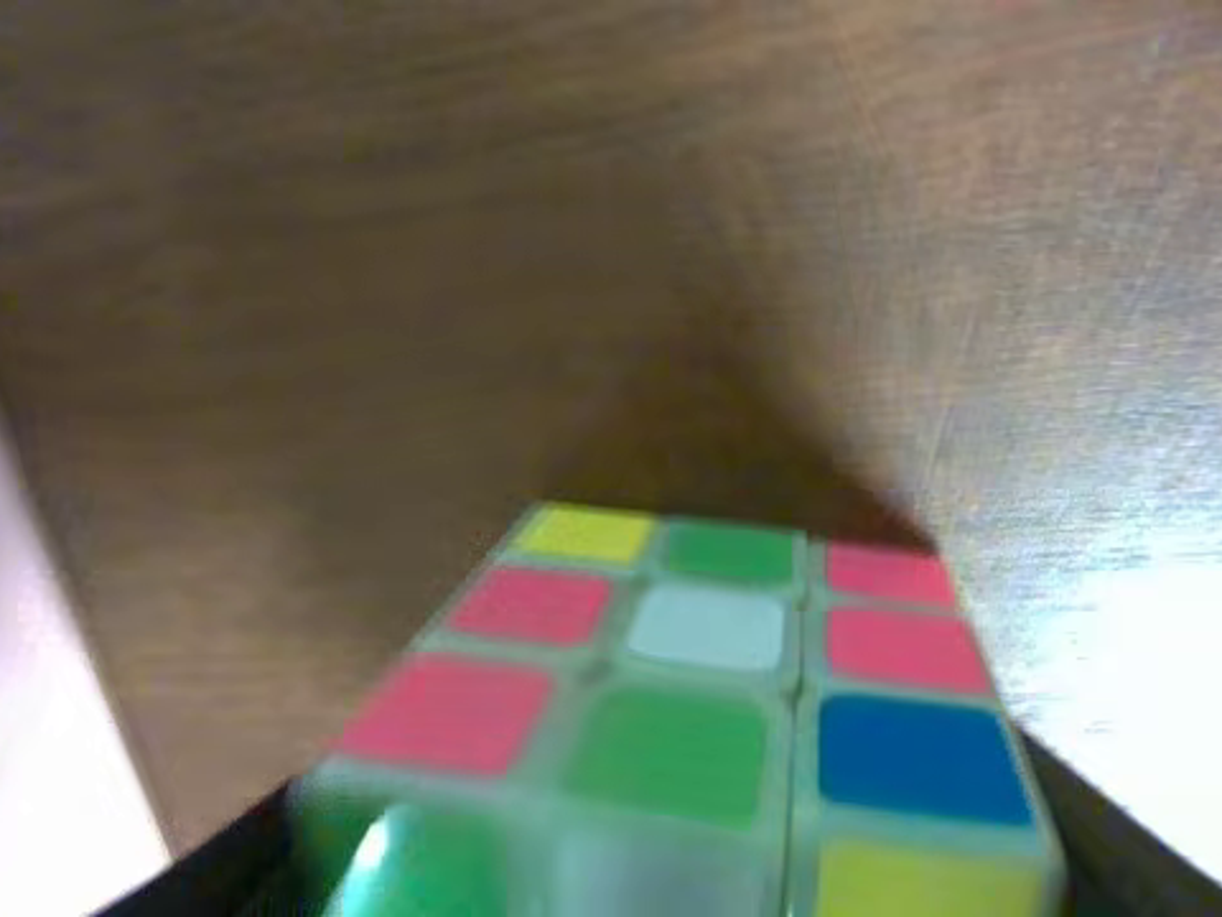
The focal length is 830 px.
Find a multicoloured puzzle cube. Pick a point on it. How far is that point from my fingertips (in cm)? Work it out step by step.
Where the fingertips would meet: at (660, 759), depth ~ 9.5 cm
Multicoloured puzzle cube: at (683, 729), depth ~ 7.1 cm
Ahead = object depth - fingertip depth = 7.1 - 9.5 = -2.4 cm
Right of the fingertips ~ 0.2 cm
Down from the fingertips ~ -1.1 cm
Straight-line distance = sqrt(ahead**2 + right**2 + down**2) = sqrt((-2.4)**2 + 0.2**2 + (-1.1)**2) = 2.6 cm
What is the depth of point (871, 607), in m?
0.094
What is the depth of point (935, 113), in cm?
9.2
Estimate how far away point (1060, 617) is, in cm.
10.8
